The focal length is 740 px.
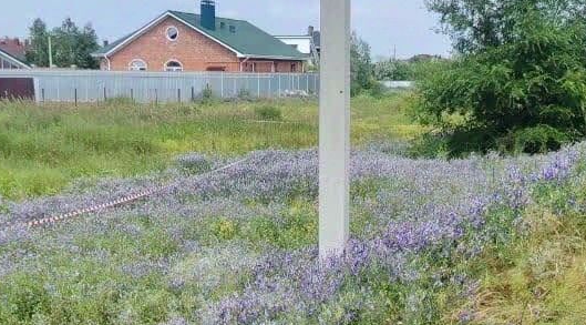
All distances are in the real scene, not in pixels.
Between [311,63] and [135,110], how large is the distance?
37.0 meters

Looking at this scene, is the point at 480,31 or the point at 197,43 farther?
the point at 197,43

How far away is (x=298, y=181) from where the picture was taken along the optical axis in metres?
8.14

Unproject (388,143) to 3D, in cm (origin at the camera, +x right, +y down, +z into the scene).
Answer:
(198, -38, 1545)

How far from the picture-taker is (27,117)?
55.7ft

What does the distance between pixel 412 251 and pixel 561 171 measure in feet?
5.57

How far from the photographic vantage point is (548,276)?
385cm

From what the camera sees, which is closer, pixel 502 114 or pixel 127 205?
pixel 127 205

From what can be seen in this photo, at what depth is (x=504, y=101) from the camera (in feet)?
50.1

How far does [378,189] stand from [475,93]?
29.0ft

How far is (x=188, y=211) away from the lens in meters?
6.63

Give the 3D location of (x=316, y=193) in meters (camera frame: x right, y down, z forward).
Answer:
(0.24, 0.33, 7.67)

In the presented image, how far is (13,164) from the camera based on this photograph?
12.2 m

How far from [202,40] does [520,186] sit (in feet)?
143

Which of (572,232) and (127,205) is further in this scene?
(127,205)

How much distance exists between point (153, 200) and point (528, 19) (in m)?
10.1

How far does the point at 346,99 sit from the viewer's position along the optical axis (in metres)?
4.32

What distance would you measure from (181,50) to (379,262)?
44.8m

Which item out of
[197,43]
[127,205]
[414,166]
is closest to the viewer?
[127,205]

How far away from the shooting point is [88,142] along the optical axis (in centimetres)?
1437

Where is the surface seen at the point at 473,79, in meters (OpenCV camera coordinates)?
(3.70, -1.70, 15.30)

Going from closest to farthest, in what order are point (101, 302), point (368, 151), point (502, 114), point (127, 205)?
1. point (101, 302)
2. point (127, 205)
3. point (368, 151)
4. point (502, 114)

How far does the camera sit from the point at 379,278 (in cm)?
382
